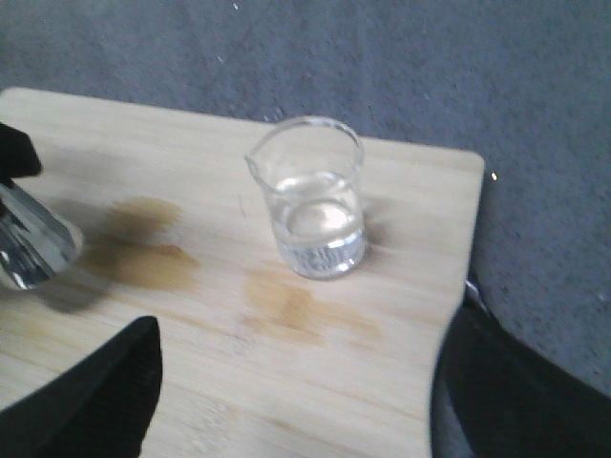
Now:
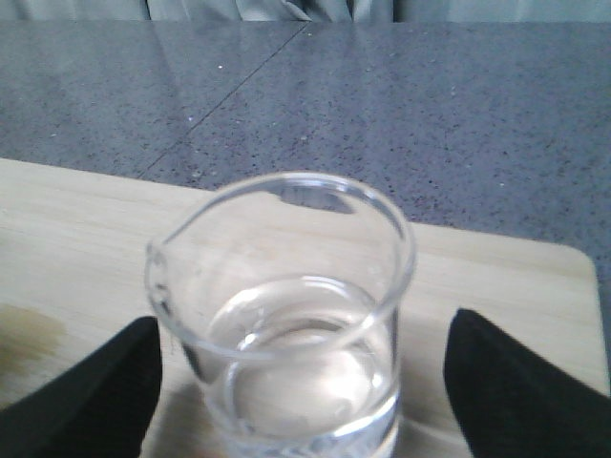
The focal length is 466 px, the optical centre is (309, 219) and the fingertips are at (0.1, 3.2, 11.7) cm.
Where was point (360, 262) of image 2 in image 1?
[341, 163]
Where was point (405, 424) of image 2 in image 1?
[368, 245]
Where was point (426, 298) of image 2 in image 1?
[383, 185]
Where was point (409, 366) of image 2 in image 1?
[371, 220]
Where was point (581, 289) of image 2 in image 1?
[474, 178]
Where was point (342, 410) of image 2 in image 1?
[334, 231]
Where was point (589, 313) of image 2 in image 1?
[474, 191]
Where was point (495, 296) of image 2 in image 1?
[422, 183]
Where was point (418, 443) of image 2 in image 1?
[374, 252]
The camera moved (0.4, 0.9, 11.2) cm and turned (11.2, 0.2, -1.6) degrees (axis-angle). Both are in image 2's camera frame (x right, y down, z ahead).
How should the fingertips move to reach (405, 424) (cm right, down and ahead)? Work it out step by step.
Same point in image 1: (368, 245)
Lens distortion: small
Corrected for the turn = (368, 245) rotated by (-11.2, -0.2, 1.6) degrees = (366, 340)
Disparity in y = 340 - 424 = -84 px
Pixels from centre = 340 - 219 = 121 px
Depth = (focal length * move down - pixels from centre * move ahead) / disparity = (466 * 0.9 - 121 * 11.2) / (-84) = (419.4 - 1355.2) / (-84) = -935.8 / (-84) = 11.1 cm
Right of the camera = (x - centre x) * depth / focal length = (405 - 309) * 11.1 / 466 = 2.3 cm
Down from the camera = (y - centre y) * depth / focal length = (424 - 219) * 11.1 / 466 = 4.9 cm
Offset = (right, down, depth) - fingertips = (2.3, 4.9, 11.1) - (0.1, 3.2, 11.7) = (2.2, 1.7, -0.6) cm
If I closed now, would that point be between the fingertips? maybe
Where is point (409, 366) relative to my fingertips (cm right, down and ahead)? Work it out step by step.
Same point in image 1: (371, 220)
Lens distortion: small
Corrected for the turn = (371, 220) rotated by (-11.2, -0.2, 1.6) degrees = (369, 314)
Disparity in y = 314 - 366 = -52 px
Pixels from centre = 314 - 219 = 95 px
Depth = (focal length * move down - pixels from centre * move ahead) / disparity = (466 * 0.9 - 95 * 11.2) / (-52) = (419.4 - 1064) / (-52) = -644.6 / (-52) = 12.4 cm
Right of the camera = (x - centre x) * depth / focal length = (409 - 309) * 12.4 / 466 = 2.7 cm
Down from the camera = (y - centre y) * depth / focal length = (366 - 219) * 12.4 / 466 = 3.9 cm
Offset = (right, down, depth) - fingertips = (2.7, 3.9, 12.4) - (0.1, 3.2, 11.7) = (2.6, 0.7, 0.7) cm
If I closed now, would that point be between the fingertips? maybe
